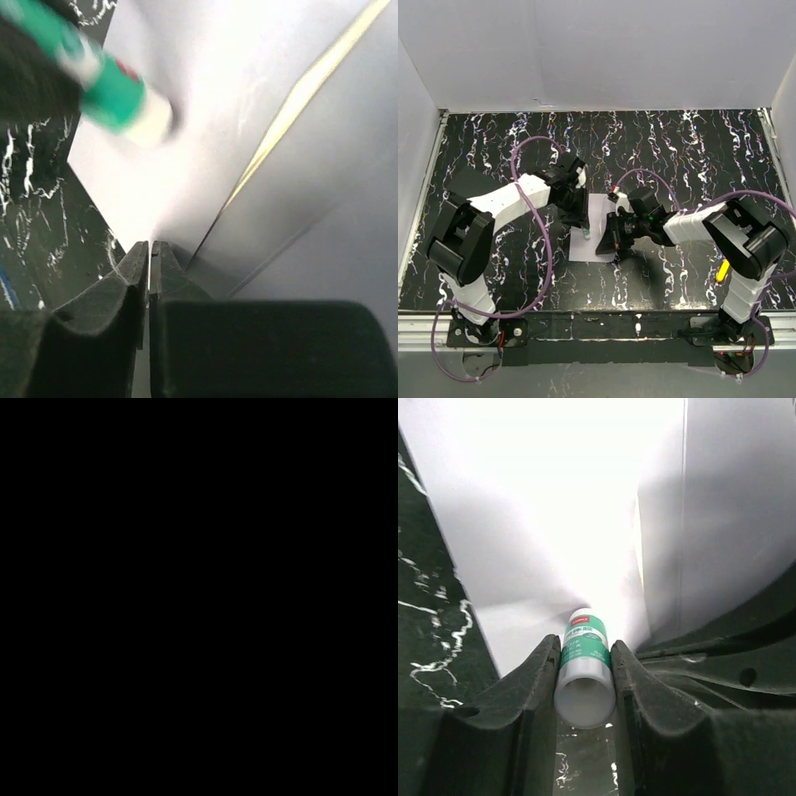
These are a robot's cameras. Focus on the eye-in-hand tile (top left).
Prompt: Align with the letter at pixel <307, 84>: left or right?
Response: right

